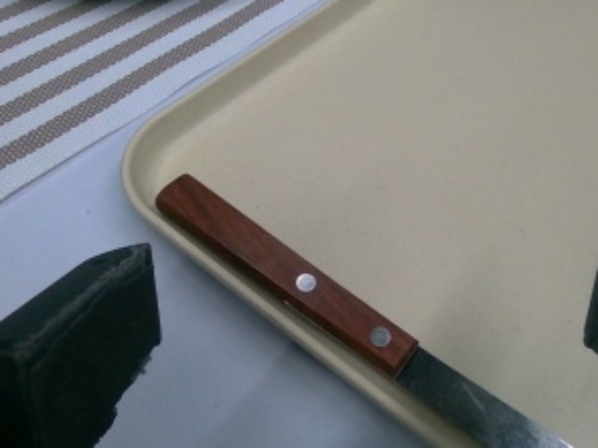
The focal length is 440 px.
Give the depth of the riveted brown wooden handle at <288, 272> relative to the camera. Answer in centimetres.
13.7
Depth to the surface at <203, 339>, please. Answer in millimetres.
137
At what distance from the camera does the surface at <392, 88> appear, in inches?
8.0
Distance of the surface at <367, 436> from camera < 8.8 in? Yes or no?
yes
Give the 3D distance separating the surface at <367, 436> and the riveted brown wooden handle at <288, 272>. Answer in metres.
0.052
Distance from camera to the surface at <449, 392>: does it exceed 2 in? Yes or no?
yes
